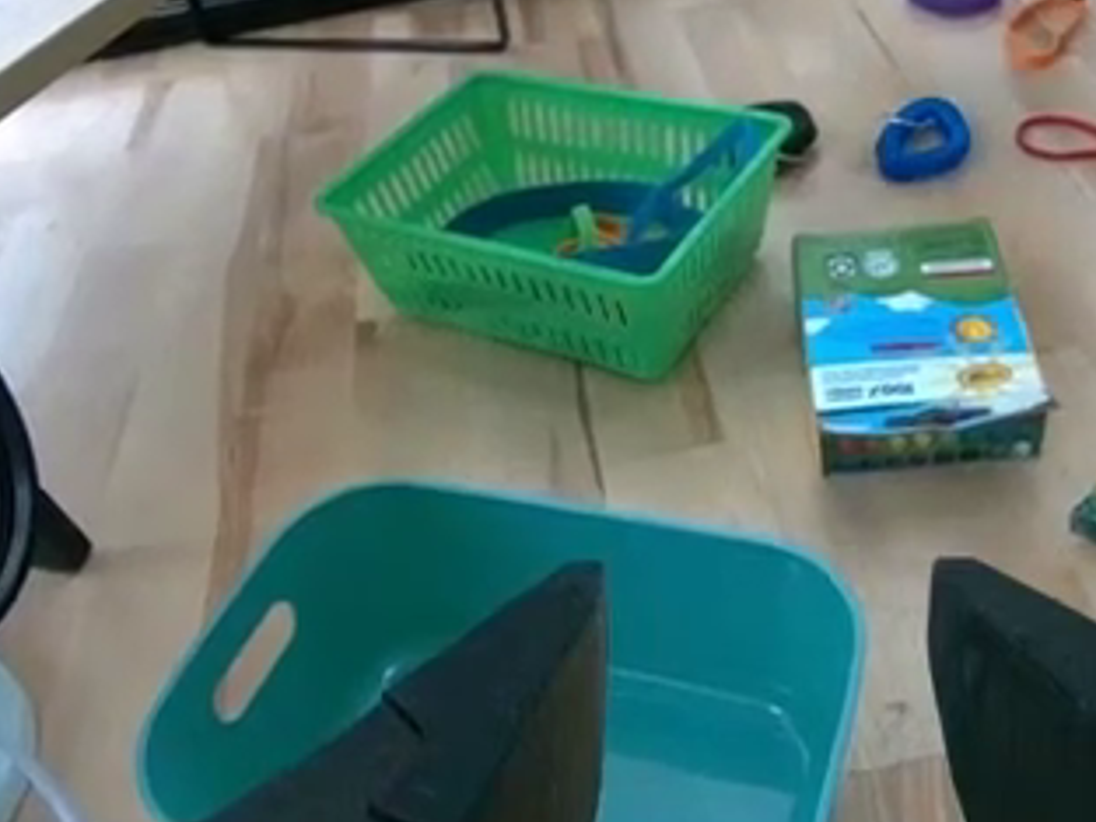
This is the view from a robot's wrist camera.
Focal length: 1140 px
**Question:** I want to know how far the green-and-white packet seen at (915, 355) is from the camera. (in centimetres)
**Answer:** 36.2 cm

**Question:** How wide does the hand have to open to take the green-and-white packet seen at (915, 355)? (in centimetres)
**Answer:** 7.2 cm

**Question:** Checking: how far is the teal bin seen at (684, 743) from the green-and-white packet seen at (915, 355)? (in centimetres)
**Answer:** 14.3 cm

